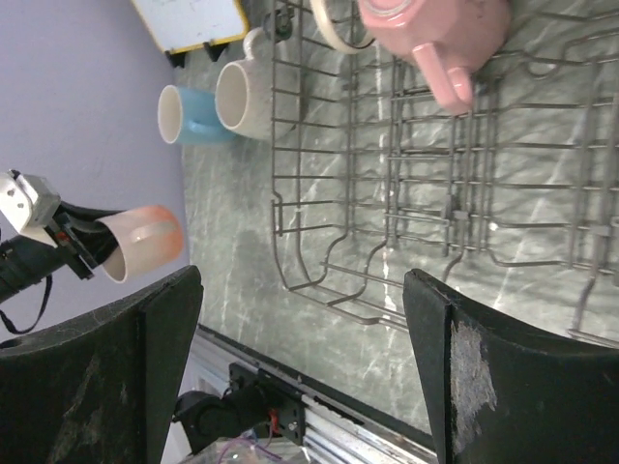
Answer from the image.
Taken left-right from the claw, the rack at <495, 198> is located 0.16 meters right.
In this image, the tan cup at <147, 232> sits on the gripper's left.
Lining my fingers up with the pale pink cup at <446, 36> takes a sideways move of 0.09 meters right.
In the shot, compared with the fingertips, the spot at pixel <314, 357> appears lower.
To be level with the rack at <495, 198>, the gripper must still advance 0.15 meters.
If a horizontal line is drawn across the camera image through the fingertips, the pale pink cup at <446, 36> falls above it.
